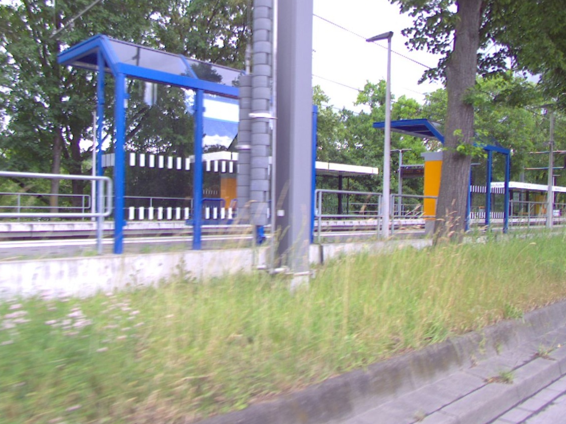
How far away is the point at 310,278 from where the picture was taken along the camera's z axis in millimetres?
6057

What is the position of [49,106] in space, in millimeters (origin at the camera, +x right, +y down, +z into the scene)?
(-7993, -3474, 16173)

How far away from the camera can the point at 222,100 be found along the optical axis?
23.4 ft

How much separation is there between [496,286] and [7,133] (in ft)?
49.2

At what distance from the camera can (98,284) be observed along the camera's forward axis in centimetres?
548

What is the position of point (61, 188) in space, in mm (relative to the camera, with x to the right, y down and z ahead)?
(-12841, -1343, 27491)

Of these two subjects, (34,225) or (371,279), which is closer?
(371,279)

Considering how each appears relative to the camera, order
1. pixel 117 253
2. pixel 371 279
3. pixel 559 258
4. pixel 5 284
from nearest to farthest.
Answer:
pixel 5 284 < pixel 117 253 < pixel 371 279 < pixel 559 258

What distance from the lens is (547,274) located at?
7.29 metres

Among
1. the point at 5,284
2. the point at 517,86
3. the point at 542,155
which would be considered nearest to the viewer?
the point at 5,284

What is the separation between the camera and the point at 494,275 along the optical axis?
603cm

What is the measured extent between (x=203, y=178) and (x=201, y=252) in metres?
0.98

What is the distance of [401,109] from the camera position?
4435 centimetres

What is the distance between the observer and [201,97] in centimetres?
672

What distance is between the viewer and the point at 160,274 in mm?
6095

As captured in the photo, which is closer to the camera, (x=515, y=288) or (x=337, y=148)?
(x=515, y=288)

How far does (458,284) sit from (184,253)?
327 centimetres

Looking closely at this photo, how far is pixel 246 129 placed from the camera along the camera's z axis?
5.68 m

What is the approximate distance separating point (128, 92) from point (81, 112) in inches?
479

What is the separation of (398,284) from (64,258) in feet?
12.9

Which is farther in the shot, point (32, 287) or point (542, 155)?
point (542, 155)

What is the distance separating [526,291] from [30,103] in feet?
54.5

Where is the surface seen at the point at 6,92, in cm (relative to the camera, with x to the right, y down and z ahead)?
(-934, -389, 1584)
